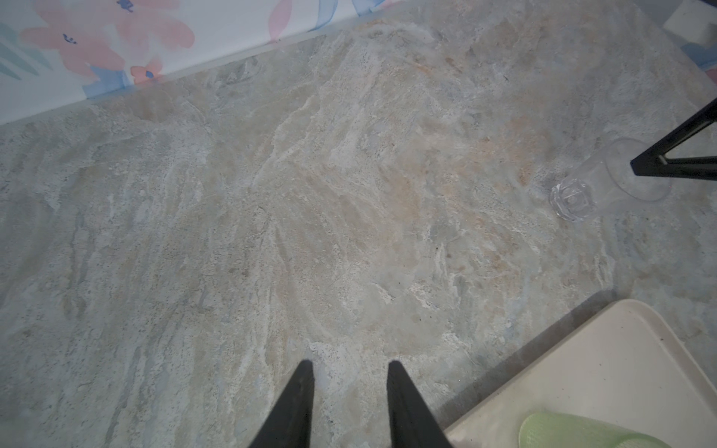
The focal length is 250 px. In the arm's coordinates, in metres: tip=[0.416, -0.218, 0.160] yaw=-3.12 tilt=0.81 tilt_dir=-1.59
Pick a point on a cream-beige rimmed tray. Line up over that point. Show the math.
Cream-beige rimmed tray: pixel (621, 374)
Where the gripper would land: (342, 345)
Gap right in the image: about 0.271 m
Gap up in the image: about -0.027 m
Image right, in the arm's axes = (cos(yaw), sin(yaw)) = (cos(-3.12), sin(-3.12)) = (-1.000, -0.022)
Image up, in the arm's axes = (-sin(yaw), cos(yaw)) = (0.022, -1.000)
Move = gap right * image right + gap up * image up = 0.271 * (-1.000, -0.022) + (-0.027) * (0.022, -1.000) = (-0.272, 0.021) m
New position = tip + move = (0.416, -0.218) + (-0.272, 0.021) = (0.144, -0.197) m
Length of the move = sqrt((-0.272)^2 + 0.021^2) = 0.273 m
Lined up before moving (within 0.02 m)? 0.273 >= 0.02, so no
